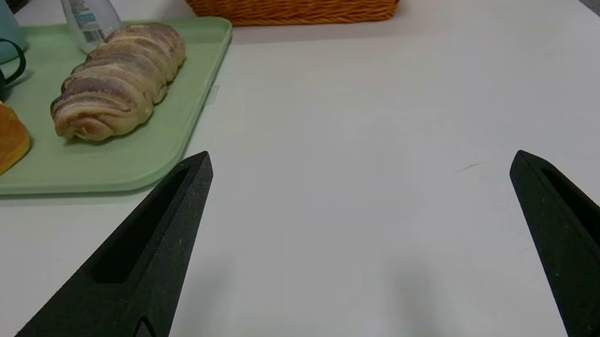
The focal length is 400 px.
Taking the spot at pixel (411, 139) as the reference, the spot at pixel (505, 66) is farther away by 77 millimetres.
Taking the spot at pixel (225, 192) as the reference, the bottle @ (81, 5) is farther away by 139 millimetres.
Taking the spot at pixel (246, 215) as the reference, the spot at pixel (115, 102) is farther away by 56 millimetres.
The segment joining the spot at pixel (246, 215) and the bottle @ (81, 5) has a length of 297 millimetres.
In camera coordinates, the spot at pixel (442, 243) has a depth of 208 millimetres.
The direct distance between the spot at pixel (411, 139) and the spot at pixel (505, 66) works out to 155 millimetres.
